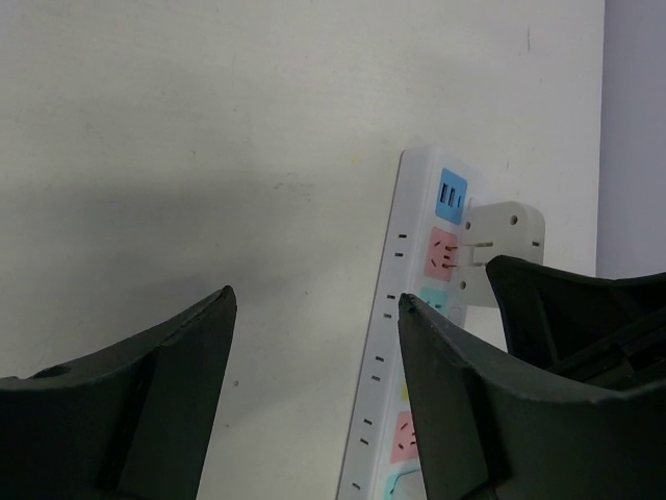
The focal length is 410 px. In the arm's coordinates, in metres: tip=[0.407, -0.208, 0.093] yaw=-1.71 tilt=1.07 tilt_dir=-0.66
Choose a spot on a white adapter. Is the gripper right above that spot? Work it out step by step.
White adapter: pixel (510, 228)
Spot straight below the gripper: (218, 284)
Offset right in the picture ≈ 0.146 m
Offset up in the picture ≈ 0.032 m
Picture right, in the arm's axes = (cos(yaw), sin(yaw)) = (cos(-1.71), sin(-1.71)) = (-0.139, -0.990)
Picture up, in the arm's axes = (-sin(yaw), cos(yaw)) = (0.990, -0.139)
Move = offset right · picture right + offset up · picture up = 0.146 · (-0.139, -0.990) + 0.032 · (0.990, -0.139) = (0.011, -0.149) m
Target = tip + move = (0.407, -0.208) + (0.011, -0.149) = (0.418, -0.357) m
Distance to move = √(0.011² + (-0.149)²) = 0.149 m
Lined up (within 0.02 m)? 0.149 ≥ 0.02, so no
